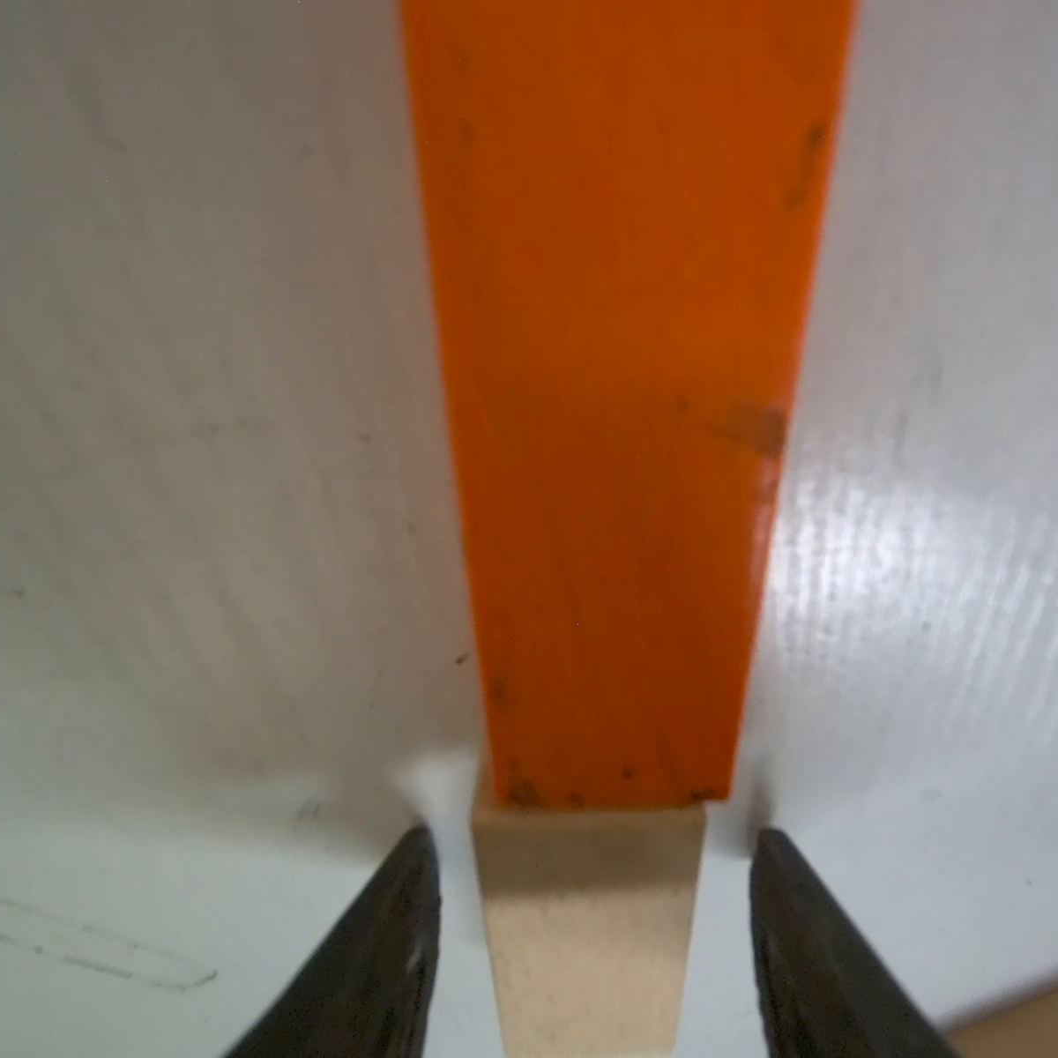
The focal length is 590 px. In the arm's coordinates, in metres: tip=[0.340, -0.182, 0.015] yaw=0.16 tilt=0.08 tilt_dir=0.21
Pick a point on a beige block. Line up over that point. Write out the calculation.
Beige block: at (591, 879)
Going straight down, the gripper lands at: (595, 859)
Error right in the image ≈ -0.002 m
Error up in the image ≈ 0.015 m (measured in the arm's xy plane; from this camera angle, the point appears below the landing spot)
Image right, in the arm's axes = (cos(yaw), sin(yaw)) = (cos(0.16), sin(0.16)) = (0.987, 0.159)
Image up, in the arm's axes = (-sin(yaw), cos(yaw)) = (-0.159, 0.987)
Move = error right × image right + error up × image up = -0.002 × (0.987, 0.159) + 0.015 × (-0.159, 0.987) = (-0.004, 0.014) m
Target = tip + move = (0.340, -0.182) + (-0.004, 0.014) = (0.336, -0.168) m
Distance to move = √((-0.004)² + 0.014²) = 0.015 m
Lined up before the move (within 0.02 m)? 0.015 < 0.02, so yes
